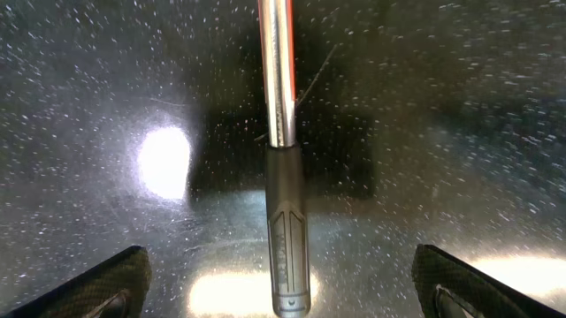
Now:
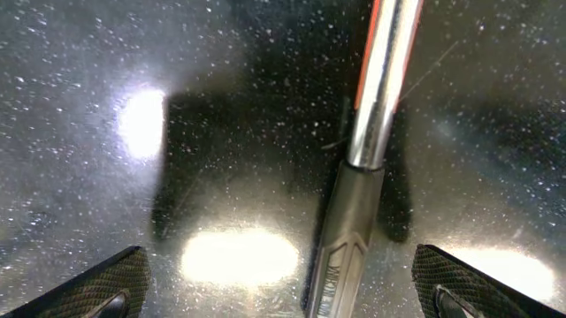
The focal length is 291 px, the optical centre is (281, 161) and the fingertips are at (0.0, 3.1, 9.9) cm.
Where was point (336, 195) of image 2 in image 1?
[268, 174]
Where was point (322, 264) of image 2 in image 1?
[271, 235]
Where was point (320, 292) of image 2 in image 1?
[275, 262]
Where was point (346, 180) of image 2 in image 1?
[271, 160]
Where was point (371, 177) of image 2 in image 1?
[289, 153]
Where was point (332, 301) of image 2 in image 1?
[286, 268]
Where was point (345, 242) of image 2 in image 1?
[282, 211]
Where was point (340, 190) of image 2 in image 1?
[269, 169]
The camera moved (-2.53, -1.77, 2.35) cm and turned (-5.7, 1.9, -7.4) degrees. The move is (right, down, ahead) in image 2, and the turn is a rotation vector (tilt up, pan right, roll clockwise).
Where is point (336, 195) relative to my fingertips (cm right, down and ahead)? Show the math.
Match in image 1: (268, 174)
Lens distortion: small
Corrected for the turn = (268, 174) rotated by (5.7, -1.9, 7.4) degrees = (259, 143)
Parallax in x = 259 - 336 = -77 px
Pixels from centre = 259 - 281 = -22 px
Depth = (focal length * move right - pixels from centre * move ahead) / parallax = (291 * (-2.53) - (-22) * 2.35) / (-77) = (-736.23 - (-51.7)) / (-77) = -684.53 / (-77) = 8.9 cm
Right of the camera = (x - centre x) * depth / focal length = (336 - 281) * 8.9 / 291 = 1.7 cm
Down from the camera = (y - centre y) * depth / focal length = (195 - 161) * 8.9 / 291 = 1.0 cm
Offset = (right, down, depth) - fingertips = (1.7, 1.0, 8.9) - (0.0, 3.1, 9.9) = (1.7, -2.1, -1.0) cm
Between the fingers? no
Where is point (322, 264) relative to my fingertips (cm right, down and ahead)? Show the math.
Match in image 1: (271, 235)
Lens distortion: small
Corrected for the turn = (271, 235) rotated by (5.7, -1.9, 7.4) degrees = (254, 203)
Parallax in x = 254 - 322 = -68 px
Pixels from centre = 254 - 281 = -27 px
Depth = (focal length * move right - pixels from centre * move ahead) / parallax = (291 * (-2.53) - (-27) * 2.35) / (-68) = (-736.23 - (-63.45)) / (-68) = -672.78 / (-68) = 9.9 cm
Right of the camera = (x - centre x) * depth / focal length = (322 - 281) * 9.9 / 291 = 1.4 cm
Down from the camera = (y - centre y) * depth / focal length = (264 - 161) * 9.9 / 291 = 3.5 cm
Offset = (right, down, depth) - fingertips = (1.4, 3.5, 9.9) - (0.0, 3.1, 9.9) = (1.4, 0.4, 0.0) cm
Between the fingers? yes
